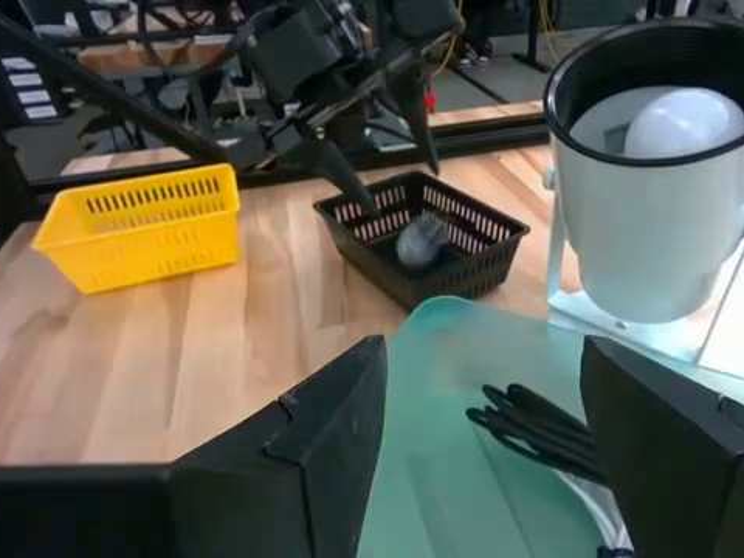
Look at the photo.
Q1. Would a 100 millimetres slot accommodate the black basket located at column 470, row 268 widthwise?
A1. no

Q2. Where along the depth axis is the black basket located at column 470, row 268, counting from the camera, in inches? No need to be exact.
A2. That's 15 inches.

